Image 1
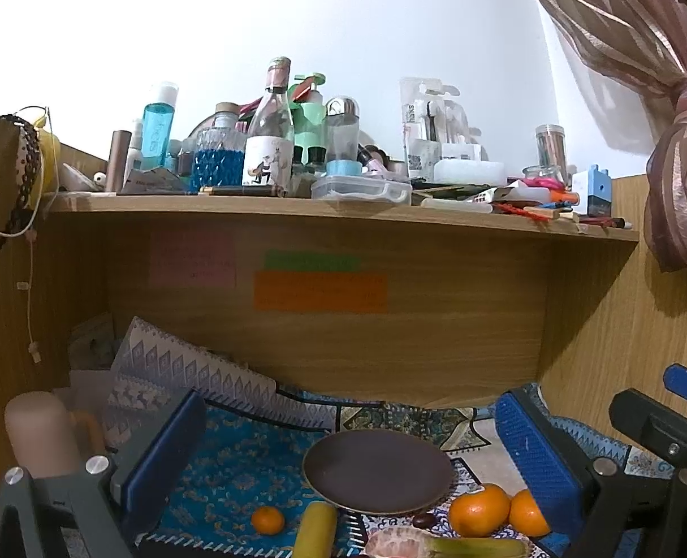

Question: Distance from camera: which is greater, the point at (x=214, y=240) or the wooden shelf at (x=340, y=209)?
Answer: the point at (x=214, y=240)

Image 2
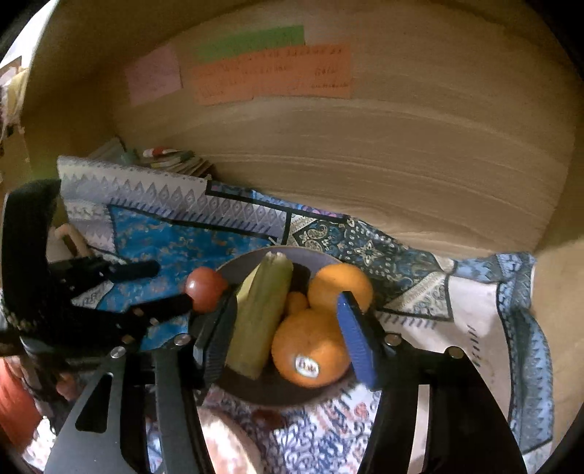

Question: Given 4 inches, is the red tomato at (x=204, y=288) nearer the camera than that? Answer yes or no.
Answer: no

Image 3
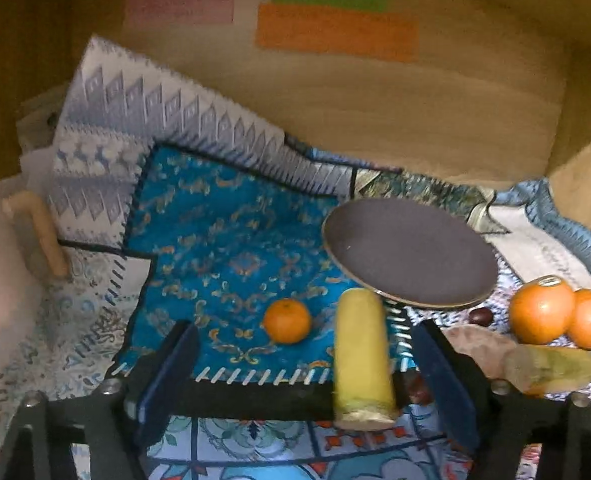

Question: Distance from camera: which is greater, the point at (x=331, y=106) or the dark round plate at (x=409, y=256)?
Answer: the point at (x=331, y=106)

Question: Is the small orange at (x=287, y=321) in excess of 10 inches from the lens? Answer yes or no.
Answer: no

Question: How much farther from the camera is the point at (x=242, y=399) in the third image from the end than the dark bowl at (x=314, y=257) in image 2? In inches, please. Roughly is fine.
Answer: 5 inches

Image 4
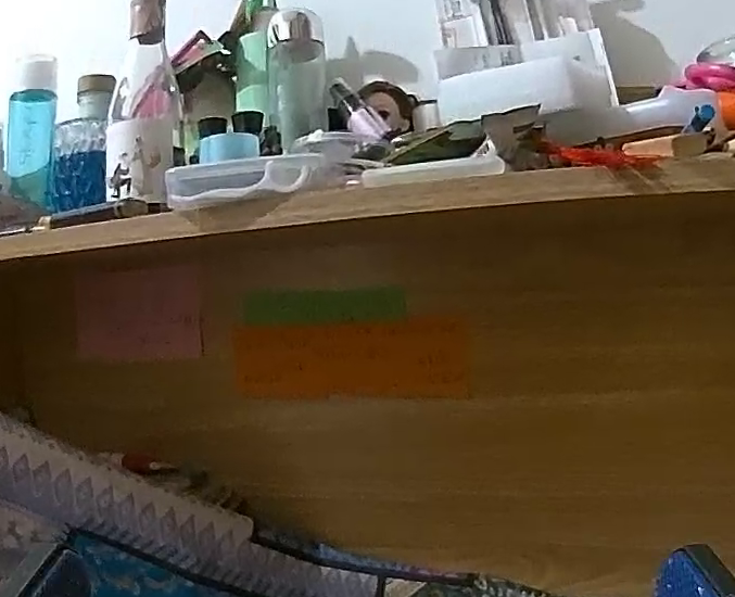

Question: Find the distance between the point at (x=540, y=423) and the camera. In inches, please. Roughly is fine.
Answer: approx. 20 inches

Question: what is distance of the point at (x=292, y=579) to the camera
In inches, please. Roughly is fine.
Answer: approx. 21 inches

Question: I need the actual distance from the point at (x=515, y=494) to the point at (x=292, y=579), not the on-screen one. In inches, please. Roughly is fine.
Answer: approx. 8 inches

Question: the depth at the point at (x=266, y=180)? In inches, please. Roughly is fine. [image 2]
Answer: approx. 12 inches

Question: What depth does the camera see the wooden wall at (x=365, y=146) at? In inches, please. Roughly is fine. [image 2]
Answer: approx. 9 inches

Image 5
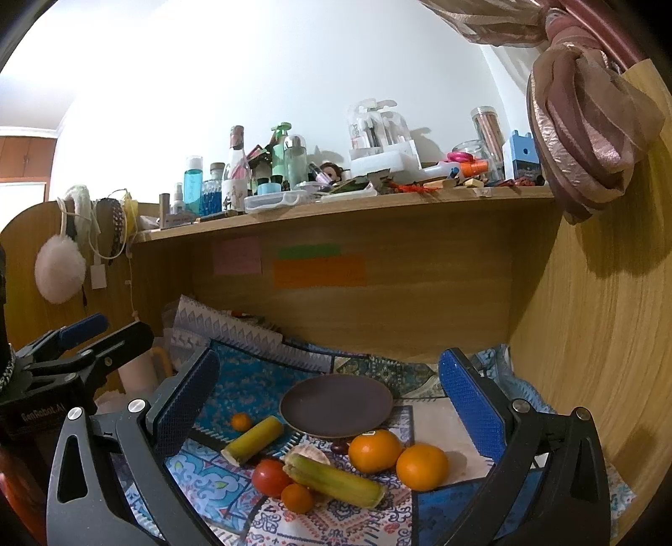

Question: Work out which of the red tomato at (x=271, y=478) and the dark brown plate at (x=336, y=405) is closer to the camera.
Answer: the red tomato

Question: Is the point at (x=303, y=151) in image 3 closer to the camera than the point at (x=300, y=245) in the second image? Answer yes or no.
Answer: no

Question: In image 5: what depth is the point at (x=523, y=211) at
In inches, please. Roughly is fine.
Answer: approx. 14 inches

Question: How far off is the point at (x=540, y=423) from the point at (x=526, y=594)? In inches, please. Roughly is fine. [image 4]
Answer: approx. 6 inches

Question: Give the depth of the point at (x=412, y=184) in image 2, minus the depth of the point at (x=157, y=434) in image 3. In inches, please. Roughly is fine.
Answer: 6 inches

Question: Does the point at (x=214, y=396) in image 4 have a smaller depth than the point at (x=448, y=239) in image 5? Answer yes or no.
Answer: no

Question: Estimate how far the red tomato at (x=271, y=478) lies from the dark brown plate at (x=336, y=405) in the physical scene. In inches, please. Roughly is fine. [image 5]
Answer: approx. 9 inches

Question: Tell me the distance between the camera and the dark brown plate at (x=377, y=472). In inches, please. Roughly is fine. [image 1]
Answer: approx. 16 inches

